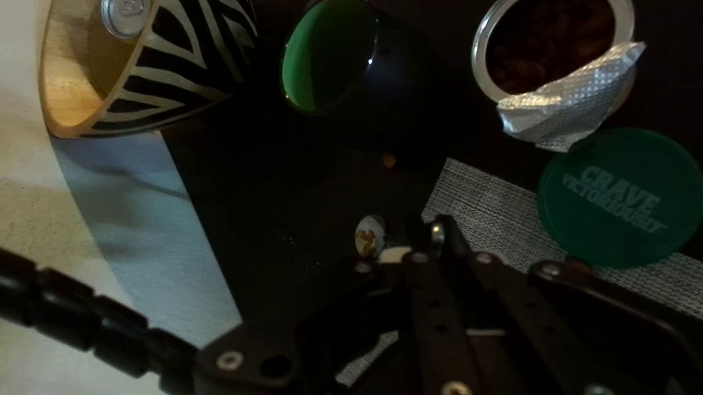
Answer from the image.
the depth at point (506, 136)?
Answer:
I'd estimate 30.2 cm.
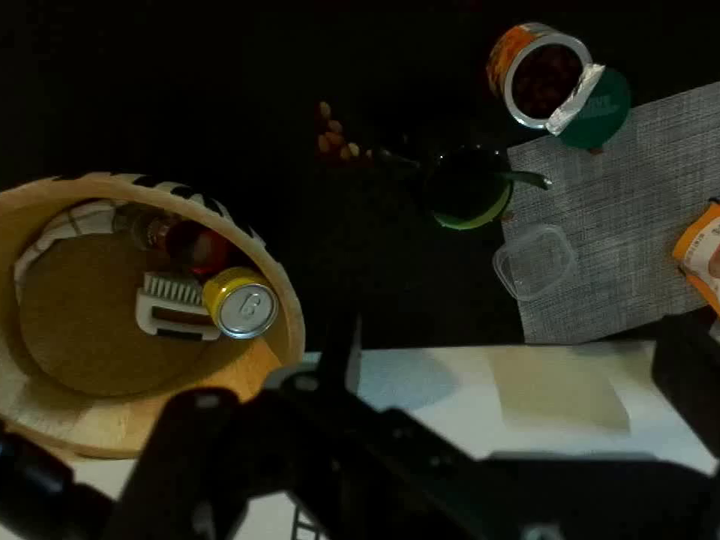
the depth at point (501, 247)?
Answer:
I'd estimate 67.6 cm.
